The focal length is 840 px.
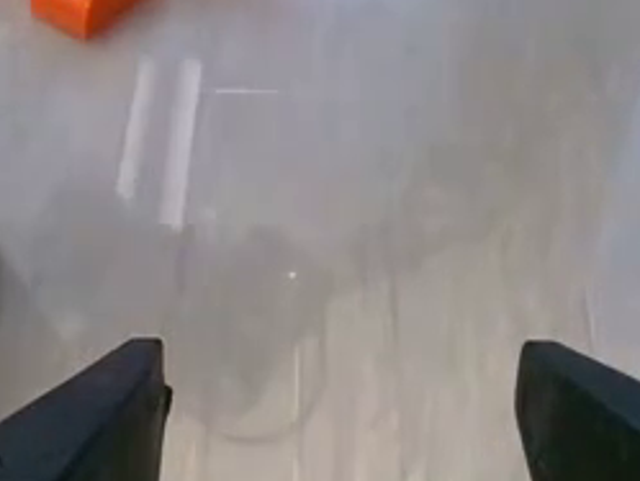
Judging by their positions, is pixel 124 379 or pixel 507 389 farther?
pixel 507 389

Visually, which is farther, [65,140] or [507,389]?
[65,140]

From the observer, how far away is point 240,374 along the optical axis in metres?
0.240

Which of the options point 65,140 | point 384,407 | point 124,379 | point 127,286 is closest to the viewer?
point 124,379

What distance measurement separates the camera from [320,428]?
23.1 cm

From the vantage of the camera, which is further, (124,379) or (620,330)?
(620,330)

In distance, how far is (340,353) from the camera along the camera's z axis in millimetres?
245

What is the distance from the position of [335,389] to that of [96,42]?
0.174 meters

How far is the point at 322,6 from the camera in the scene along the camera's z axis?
13.37 inches

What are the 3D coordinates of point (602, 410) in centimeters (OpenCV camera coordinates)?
(2.8, 1.7, 8.6)

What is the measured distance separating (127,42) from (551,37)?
0.165m

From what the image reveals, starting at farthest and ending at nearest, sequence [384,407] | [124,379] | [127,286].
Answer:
[127,286] → [384,407] → [124,379]

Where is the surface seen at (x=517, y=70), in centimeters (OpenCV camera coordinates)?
(7.3, -6.4, 32.0)

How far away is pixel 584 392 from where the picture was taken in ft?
0.296

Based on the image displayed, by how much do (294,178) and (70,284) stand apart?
0.083 meters

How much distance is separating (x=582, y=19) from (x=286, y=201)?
0.149 m

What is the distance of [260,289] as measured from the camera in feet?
0.845

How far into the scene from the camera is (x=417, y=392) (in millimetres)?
239

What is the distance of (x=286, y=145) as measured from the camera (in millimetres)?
294

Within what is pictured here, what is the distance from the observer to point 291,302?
10.06 inches

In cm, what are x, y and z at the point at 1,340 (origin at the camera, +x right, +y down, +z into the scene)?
(-9.6, 3.0, 24.3)

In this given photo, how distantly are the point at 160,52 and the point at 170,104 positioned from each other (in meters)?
0.029

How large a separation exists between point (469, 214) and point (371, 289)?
44mm
